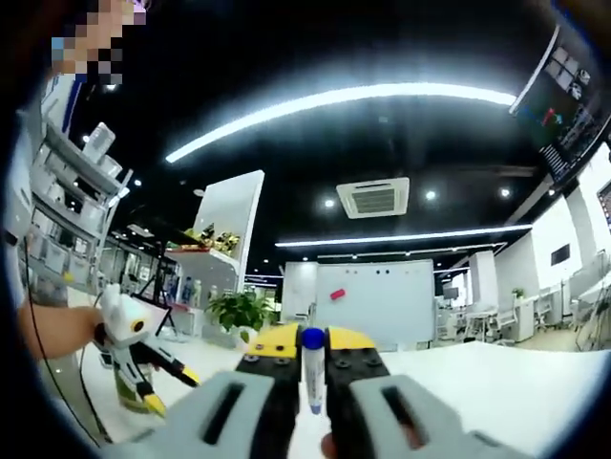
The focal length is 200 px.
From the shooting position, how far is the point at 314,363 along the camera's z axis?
0.339 ft

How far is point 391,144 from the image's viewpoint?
2.36 metres

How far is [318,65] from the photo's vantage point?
1467 millimetres

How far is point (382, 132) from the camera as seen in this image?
2.22 meters

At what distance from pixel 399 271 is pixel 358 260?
4.03 metres

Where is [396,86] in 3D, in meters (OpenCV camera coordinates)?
(0.655, -1.165, 1.242)

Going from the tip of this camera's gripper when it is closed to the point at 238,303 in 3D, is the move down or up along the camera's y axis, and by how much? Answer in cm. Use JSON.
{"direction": "down", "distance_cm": 32.0}

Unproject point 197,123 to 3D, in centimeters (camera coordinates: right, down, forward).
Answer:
(-157.3, -138.8, 204.0)

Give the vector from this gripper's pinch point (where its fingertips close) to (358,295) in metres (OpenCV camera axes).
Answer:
(0.292, 0.419, 1.249)

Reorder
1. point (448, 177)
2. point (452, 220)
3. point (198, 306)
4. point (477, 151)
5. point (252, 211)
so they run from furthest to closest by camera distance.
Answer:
point (452, 220) > point (448, 177) > point (477, 151) > point (252, 211) > point (198, 306)

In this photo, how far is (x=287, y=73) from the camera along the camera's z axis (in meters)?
1.55

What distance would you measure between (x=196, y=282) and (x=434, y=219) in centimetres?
417.6

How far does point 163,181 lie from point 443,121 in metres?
4.70

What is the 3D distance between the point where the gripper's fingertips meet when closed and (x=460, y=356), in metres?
0.94

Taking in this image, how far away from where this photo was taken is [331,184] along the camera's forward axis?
312.8 centimetres

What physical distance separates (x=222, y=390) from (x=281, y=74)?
2235 millimetres

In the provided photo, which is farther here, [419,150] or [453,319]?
[453,319]

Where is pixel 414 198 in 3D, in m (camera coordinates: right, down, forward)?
(1.723, -0.538, 3.203)

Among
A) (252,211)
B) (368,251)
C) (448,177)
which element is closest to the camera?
(252,211)

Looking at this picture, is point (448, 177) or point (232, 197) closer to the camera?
point (232, 197)

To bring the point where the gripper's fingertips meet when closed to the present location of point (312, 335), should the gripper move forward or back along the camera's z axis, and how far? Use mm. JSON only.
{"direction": "back", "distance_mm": 24}

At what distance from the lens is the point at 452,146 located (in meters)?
2.16

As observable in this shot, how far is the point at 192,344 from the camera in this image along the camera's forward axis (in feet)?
2.32

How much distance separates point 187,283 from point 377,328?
145.7cm

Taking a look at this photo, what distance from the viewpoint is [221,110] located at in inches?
75.26

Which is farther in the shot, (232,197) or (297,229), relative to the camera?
(297,229)

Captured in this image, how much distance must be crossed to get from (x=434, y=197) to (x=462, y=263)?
380.0 centimetres
